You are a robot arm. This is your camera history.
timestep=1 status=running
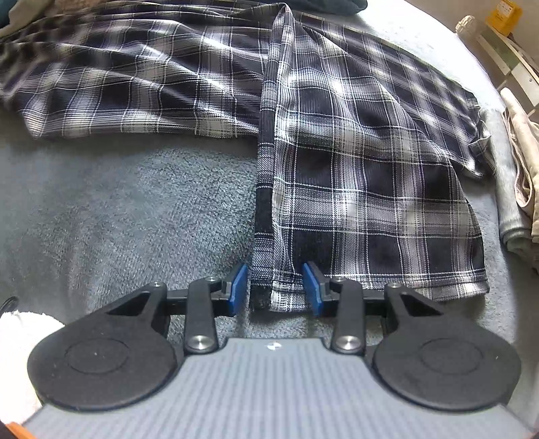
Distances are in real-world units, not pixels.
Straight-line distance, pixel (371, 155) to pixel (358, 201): 37 millimeters.
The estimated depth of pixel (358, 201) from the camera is 162 millimeters.
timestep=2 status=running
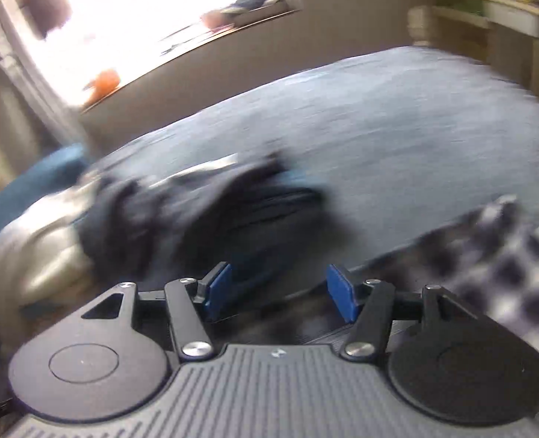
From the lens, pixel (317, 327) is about 240 millimeters away.
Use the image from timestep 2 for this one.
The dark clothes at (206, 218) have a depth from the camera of 295 millimeters.
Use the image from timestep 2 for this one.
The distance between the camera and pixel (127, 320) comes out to 69 millimeters.
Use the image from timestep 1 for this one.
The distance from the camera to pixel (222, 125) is 162 millimeters.
